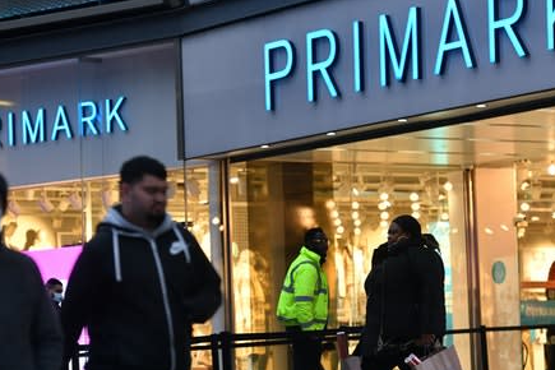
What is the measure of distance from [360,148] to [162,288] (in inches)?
571

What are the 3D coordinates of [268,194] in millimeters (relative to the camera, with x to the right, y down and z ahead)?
(-117, 125, 22302)

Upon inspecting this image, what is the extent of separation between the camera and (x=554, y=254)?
75.3 feet

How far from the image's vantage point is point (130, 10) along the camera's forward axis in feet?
73.0

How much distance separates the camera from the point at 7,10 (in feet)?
76.7

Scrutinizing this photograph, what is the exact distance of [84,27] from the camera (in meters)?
22.9

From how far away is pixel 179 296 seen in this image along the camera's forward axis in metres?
6.79

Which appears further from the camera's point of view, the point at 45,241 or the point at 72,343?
the point at 45,241

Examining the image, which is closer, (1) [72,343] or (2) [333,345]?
(1) [72,343]

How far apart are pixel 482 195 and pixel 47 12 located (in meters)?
6.36

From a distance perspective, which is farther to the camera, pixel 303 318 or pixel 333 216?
pixel 333 216

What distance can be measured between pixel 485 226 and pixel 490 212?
0.66 ft

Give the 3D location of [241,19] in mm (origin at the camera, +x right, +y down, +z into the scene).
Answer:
(-442, -2045, 21119)

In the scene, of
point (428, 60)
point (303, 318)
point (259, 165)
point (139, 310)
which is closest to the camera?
point (139, 310)

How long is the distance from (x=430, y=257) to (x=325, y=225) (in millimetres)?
10286

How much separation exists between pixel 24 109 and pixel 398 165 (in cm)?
548

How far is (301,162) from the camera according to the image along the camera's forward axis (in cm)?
2230

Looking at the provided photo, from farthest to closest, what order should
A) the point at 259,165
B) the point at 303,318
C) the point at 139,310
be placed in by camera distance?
the point at 259,165 > the point at 303,318 > the point at 139,310

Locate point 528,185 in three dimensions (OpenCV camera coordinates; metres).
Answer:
(3.39, 0.01, 22.93)

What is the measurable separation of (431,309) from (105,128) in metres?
11.7

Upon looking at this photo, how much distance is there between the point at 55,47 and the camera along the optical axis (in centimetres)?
2330

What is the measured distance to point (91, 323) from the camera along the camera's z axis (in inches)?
269

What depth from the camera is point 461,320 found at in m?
22.8
